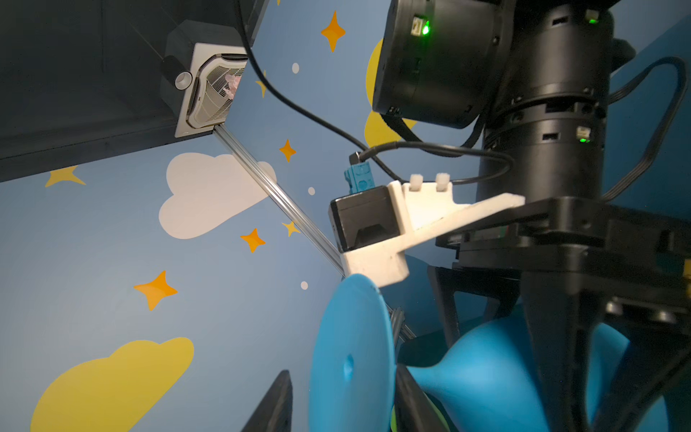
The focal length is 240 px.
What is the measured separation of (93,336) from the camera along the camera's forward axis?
0.407m

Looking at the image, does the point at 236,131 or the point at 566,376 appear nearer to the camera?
the point at 566,376

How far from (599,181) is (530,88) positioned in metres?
0.049

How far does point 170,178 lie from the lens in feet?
2.012

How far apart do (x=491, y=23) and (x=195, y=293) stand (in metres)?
0.607

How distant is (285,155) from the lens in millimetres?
746

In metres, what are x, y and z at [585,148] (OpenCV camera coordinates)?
(0.108, -0.038, 0.106)

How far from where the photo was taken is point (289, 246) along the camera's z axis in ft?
2.476

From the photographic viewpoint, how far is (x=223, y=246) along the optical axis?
62.0 cm

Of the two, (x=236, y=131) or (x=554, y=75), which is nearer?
(x=554, y=75)

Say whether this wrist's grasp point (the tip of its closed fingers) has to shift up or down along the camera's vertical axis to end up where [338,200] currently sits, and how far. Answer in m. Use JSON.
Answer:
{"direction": "up", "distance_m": 0.067}

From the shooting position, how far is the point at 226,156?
75.7cm

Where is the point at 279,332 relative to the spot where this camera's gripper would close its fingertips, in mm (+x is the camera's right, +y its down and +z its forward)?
(-153, 165, 520)

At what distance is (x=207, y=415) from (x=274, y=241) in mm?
409

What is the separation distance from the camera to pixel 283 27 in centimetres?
58.2

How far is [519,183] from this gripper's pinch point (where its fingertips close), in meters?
0.119

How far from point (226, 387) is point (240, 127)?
2.200 feet

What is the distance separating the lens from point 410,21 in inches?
4.44

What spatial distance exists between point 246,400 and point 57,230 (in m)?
0.460

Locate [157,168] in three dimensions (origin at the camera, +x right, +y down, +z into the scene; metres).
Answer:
(-0.455, -0.168, 0.605)

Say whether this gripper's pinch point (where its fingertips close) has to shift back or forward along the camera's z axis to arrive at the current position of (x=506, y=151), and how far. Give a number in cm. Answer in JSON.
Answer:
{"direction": "forward", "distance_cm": 2.9}

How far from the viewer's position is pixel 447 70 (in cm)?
12.2

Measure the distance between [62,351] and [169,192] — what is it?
34.6 centimetres

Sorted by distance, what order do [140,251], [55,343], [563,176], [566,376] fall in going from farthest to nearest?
1. [140,251]
2. [55,343]
3. [563,176]
4. [566,376]

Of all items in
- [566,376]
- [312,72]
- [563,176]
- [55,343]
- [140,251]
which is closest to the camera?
[566,376]

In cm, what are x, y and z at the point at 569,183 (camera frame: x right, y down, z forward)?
(10.0, -2.3, 10.6)
